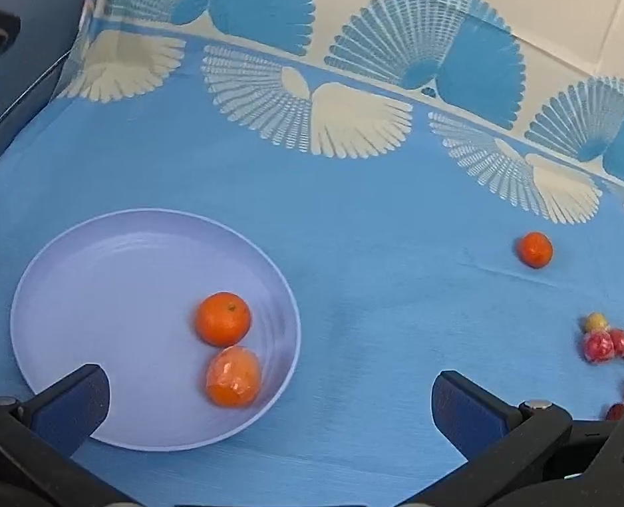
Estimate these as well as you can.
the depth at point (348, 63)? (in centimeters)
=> Its depth is about 60.4 centimeters.
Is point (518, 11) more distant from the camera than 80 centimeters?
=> no
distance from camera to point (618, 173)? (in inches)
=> Roughly 26.6 inches from the viewpoint.
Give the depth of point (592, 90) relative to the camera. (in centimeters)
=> Close to 60.6 centimeters.
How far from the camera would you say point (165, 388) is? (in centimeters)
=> Depth: 30.2 centimeters.
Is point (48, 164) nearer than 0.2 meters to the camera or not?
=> no
